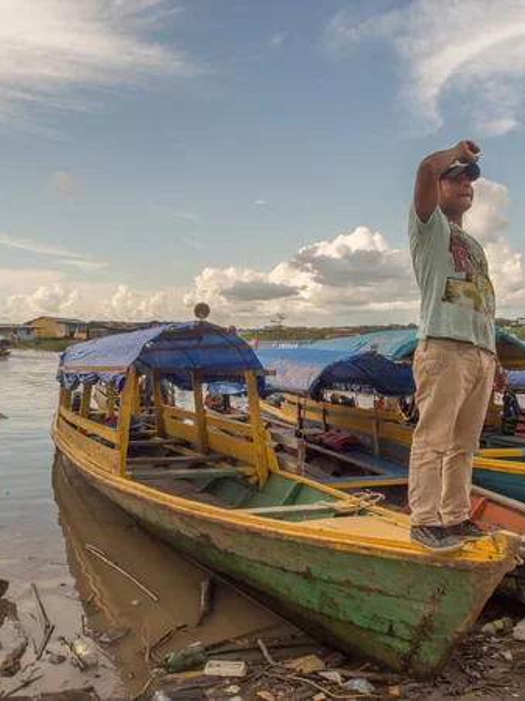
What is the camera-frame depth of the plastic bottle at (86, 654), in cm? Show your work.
Edges: (76, 636), (93, 667)
Actual span across the line of sight ≈ 28.8 cm
Apparent span = √((93 - 76)² + (667 - 636)²) = 35 px
Focal length ≈ 610 px
Distance from the camera = focal length · actual span / apparent span = 610 · 28.8 / 35 = 501.9 cm
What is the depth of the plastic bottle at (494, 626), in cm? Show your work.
Edges: (480, 632), (513, 619)
Actual span across the line of sight ≈ 28.0 cm
Apparent span = √((513 - 480)² + (632 - 619)²) = 35 px
Distance from the camera = focal length · actual span / apparent span = 610 · 28.0 / 35 = 488.0 cm
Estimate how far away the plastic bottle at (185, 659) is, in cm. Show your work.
Edges: (163, 667), (207, 651)
Actual span across the line of sight ≈ 35.2 cm
Apparent span = √((207 - 163)² + (667 - 651)²) = 47 px
Distance from the camera = focal length · actual span / apparent span = 610 · 35.2 / 47 = 456.9 cm
